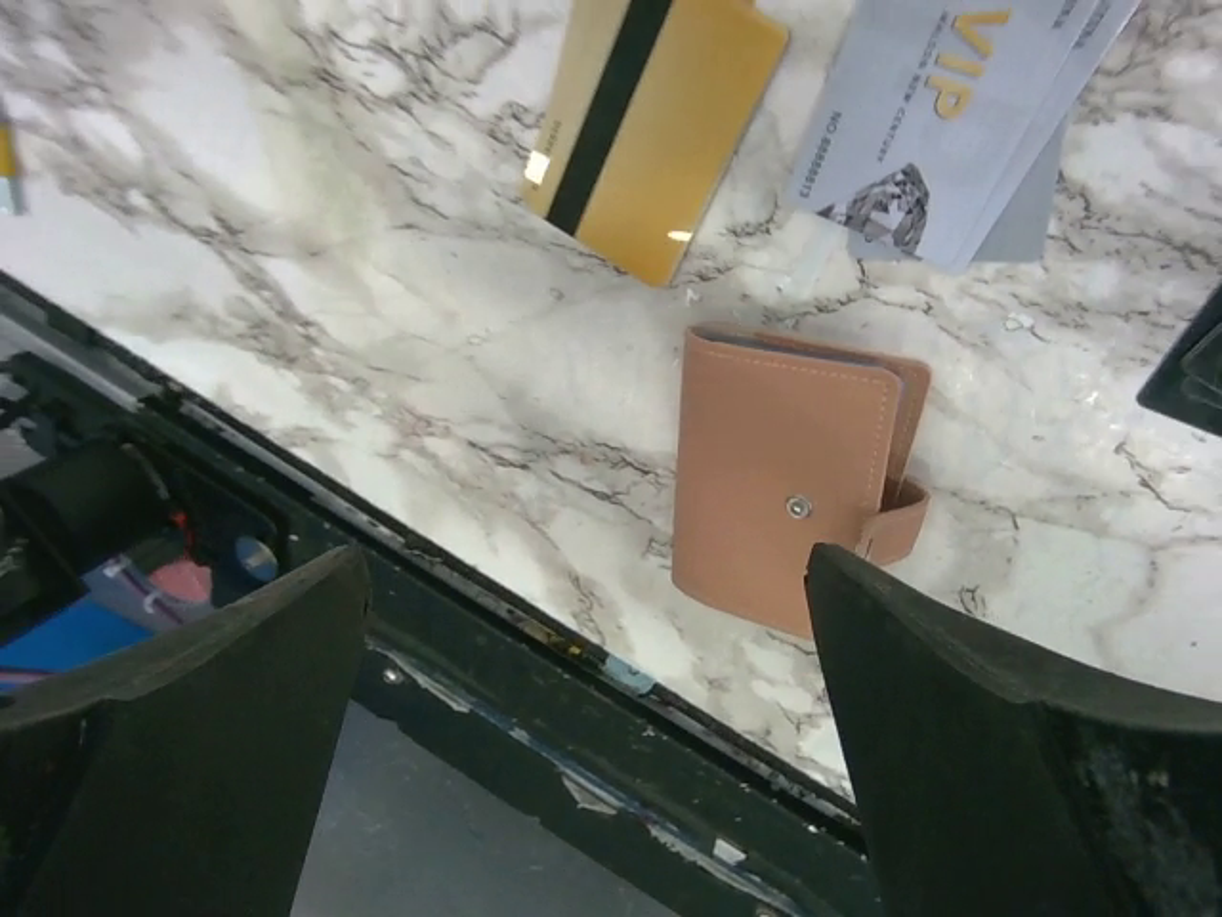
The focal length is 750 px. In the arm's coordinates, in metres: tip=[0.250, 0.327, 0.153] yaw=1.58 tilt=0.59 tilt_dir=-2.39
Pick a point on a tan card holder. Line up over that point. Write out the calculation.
Tan card holder: pixel (795, 428)
Spot straight below the gripper: (734, 387)
Gap right in the image: about 0.020 m
Gap up in the image: about -0.009 m
Image right, in the arm's axes = (cos(yaw), sin(yaw)) = (cos(1.58), sin(1.58)) = (-0.009, 1.000)
Image up, in the arm's axes = (-sin(yaw), cos(yaw)) = (-1.000, -0.009)
Move = gap right * image right + gap up * image up = 0.020 * (-0.009, 1.000) + (-0.009) * (-1.000, -0.009) = (0.009, 0.020) m
New position = tip + move = (0.250, 0.327) + (0.009, 0.020) = (0.259, 0.347) m
Distance to move = sqrt(0.009^2 + 0.020^2) = 0.022 m
Lined up to begin with (within 0.02 m)? 0.022 >= 0.02, so no
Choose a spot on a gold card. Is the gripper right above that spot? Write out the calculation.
Gold card: pixel (659, 85)
Spot straight below the gripper: (734, 387)
Gap right in the image: about -0.034 m
Gap up in the image: about 0.087 m
Image right, in the arm's axes = (cos(yaw), sin(yaw)) = (cos(1.58), sin(1.58)) = (-0.009, 1.000)
Image up, in the arm's axes = (-sin(yaw), cos(yaw)) = (-1.000, -0.009)
Move = gap right * image right + gap up * image up = -0.034 * (-0.009, 1.000) + 0.087 * (-1.000, -0.009) = (-0.087, -0.035) m
New position = tip + move = (0.250, 0.327) + (-0.087, -0.035) = (0.163, 0.292) m
Distance to move = sqrt((-0.087)^2 + (-0.035)^2) = 0.094 m
Lined up (within 0.02 m)? 0.094 >= 0.02, so no
